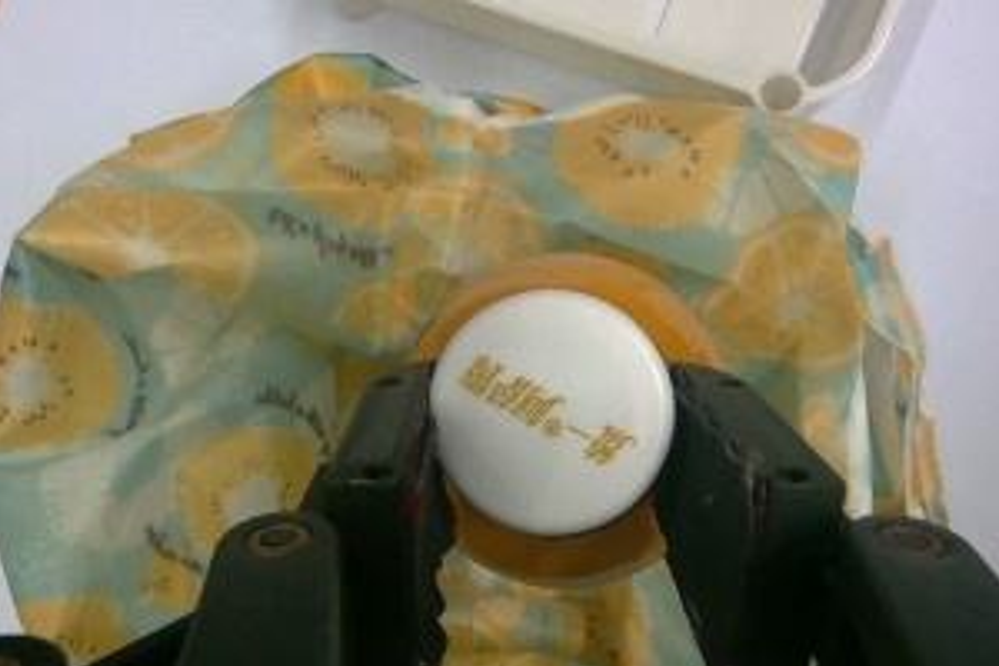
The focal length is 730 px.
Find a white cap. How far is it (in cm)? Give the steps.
Position in the image: (551, 387)
Endpoints: (531, 295), (576, 530)
Size in pixels = sqrt((576 - 531)**2 + (530 - 295)**2) = 239 px
True size ~ 3.1 cm
Distance from the camera = focal length * true size / size in pixels = 730 * 3.1 / 239 = 9.5 cm
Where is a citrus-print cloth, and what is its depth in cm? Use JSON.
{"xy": [238, 264], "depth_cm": 18.6}
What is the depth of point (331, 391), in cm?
23.2
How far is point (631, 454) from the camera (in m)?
0.09
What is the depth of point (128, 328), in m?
0.20
